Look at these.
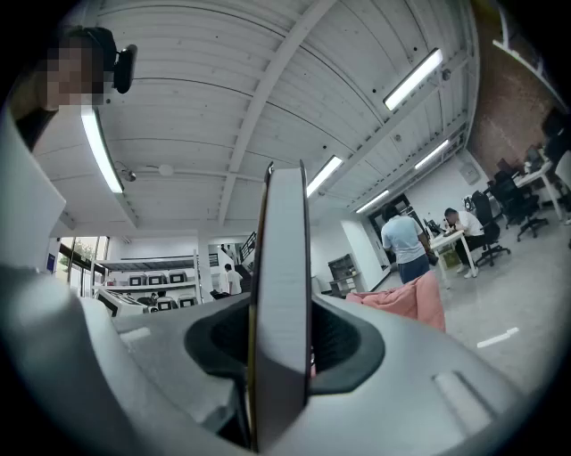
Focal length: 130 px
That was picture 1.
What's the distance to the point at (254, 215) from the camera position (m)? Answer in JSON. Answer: {"result_m": 3.45}
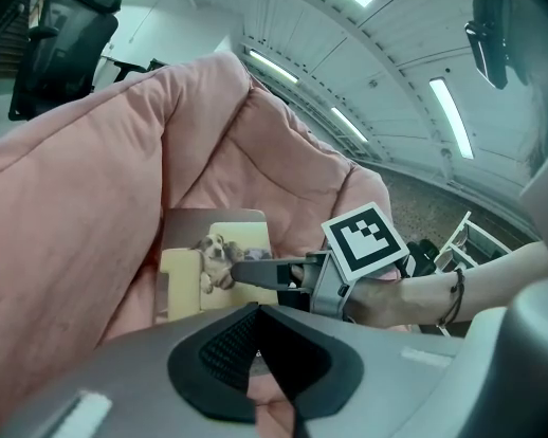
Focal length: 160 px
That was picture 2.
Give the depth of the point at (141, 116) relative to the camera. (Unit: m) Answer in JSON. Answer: {"result_m": 0.14}
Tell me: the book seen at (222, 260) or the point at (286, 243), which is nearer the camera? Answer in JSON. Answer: {"result": "book seen at (222, 260)"}
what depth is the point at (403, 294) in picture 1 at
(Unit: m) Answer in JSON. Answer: {"result_m": 0.60}
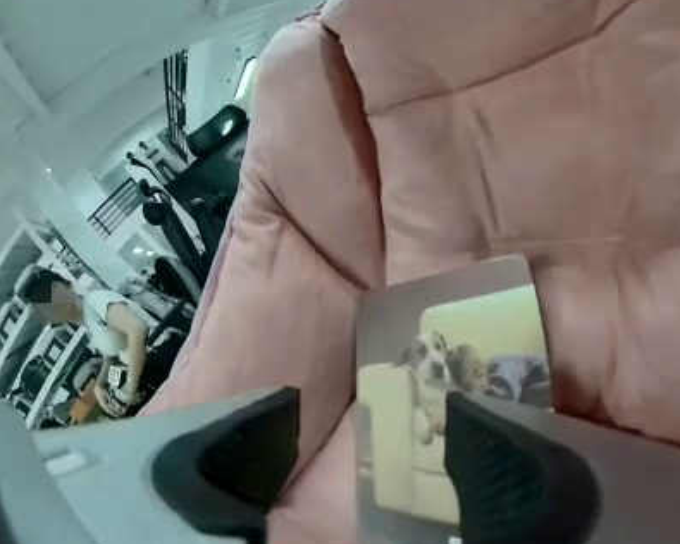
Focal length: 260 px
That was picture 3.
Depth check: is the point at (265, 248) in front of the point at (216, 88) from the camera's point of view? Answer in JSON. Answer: {"result": true}
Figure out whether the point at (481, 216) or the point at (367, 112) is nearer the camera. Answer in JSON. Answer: {"result": "point at (481, 216)"}
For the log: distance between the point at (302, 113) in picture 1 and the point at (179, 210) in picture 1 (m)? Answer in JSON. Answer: {"result_m": 2.85}
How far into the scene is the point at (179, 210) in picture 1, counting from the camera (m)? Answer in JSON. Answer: {"result_m": 2.39}
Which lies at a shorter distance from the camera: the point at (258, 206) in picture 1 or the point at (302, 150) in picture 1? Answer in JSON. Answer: {"result": "point at (302, 150) in picture 1"}
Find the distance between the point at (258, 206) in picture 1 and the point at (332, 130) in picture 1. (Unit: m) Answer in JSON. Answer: {"result_m": 2.20}
